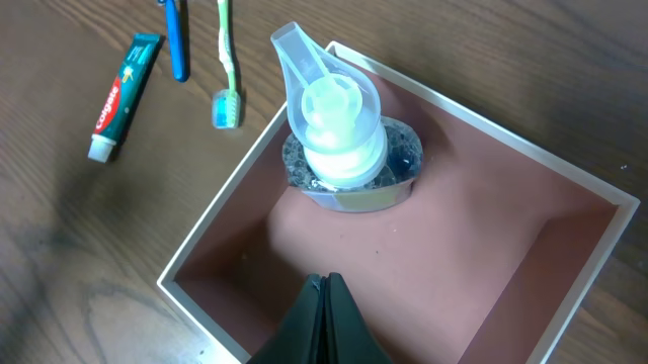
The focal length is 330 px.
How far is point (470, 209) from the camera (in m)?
0.258
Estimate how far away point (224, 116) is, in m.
0.304
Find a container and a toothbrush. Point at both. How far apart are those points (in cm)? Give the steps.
Container: pixel (469, 264), depth: about 25.0 cm
Toothbrush: pixel (226, 105), depth: about 30.4 cm
Offset in the image plane: about 24.1 cm
Depth offset = 30.4 - 25.0 = 5.4 cm
Straight-line distance = sqrt(offset in the image plane^2 + depth offset^2) = sqrt(24.1^2 + 5.4^2) = 24.7 cm
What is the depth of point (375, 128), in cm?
14.4
